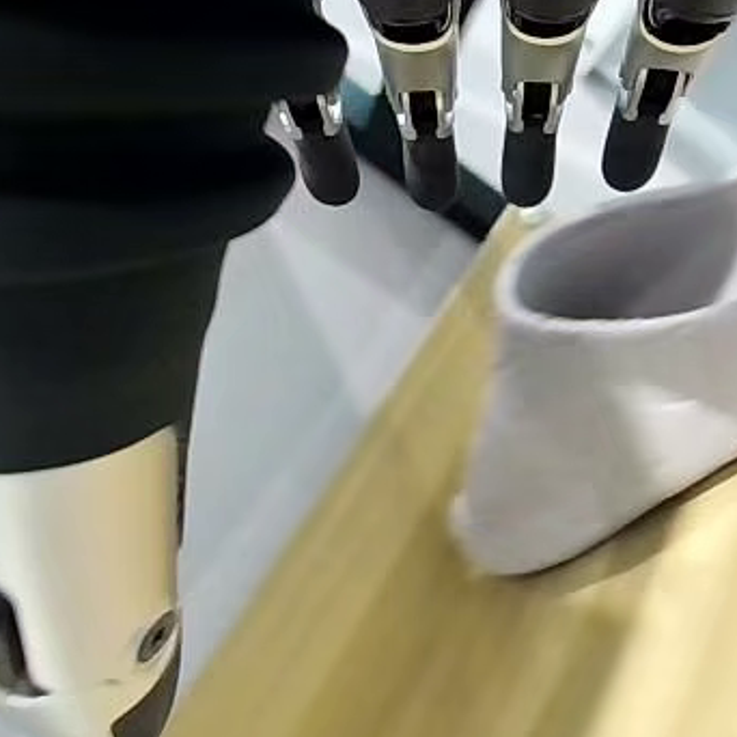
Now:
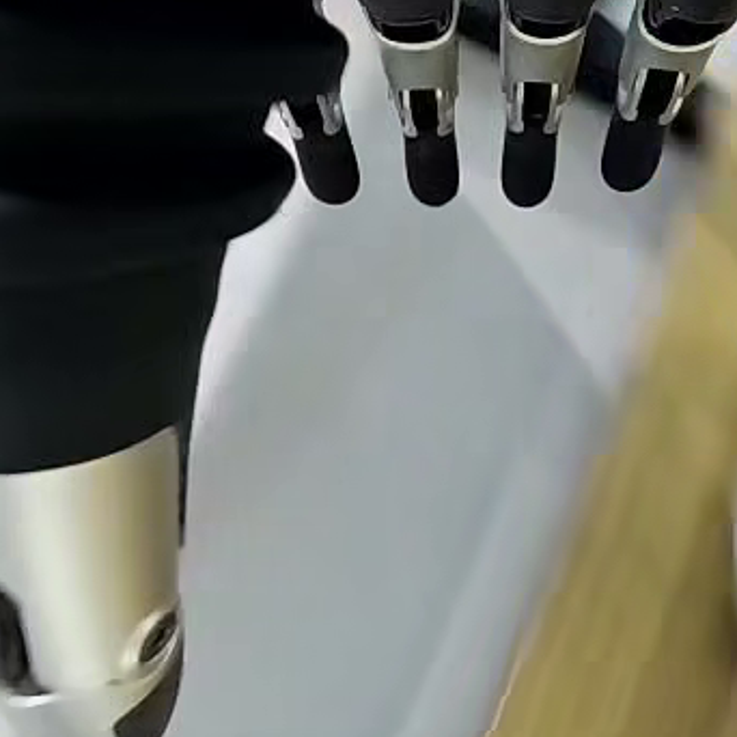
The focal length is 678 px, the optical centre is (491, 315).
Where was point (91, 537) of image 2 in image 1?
on the gripper
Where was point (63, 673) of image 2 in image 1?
on the gripper
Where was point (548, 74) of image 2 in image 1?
on the gripper
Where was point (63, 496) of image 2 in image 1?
on the gripper
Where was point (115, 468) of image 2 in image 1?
on the gripper
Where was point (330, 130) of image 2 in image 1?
on the gripper
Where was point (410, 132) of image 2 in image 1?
on the gripper
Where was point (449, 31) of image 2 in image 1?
on the gripper
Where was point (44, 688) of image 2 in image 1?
on the gripper
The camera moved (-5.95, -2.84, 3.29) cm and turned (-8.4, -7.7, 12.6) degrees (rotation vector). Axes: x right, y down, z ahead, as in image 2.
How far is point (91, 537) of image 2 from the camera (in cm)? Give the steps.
Match in image 1: it moves with the camera, so can't triangulate
Depth by eye ~ 6.6 cm
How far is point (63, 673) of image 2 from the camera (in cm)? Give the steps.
Match in image 1: it moves with the camera, so can't triangulate
Depth by eye ~ 7.0 cm
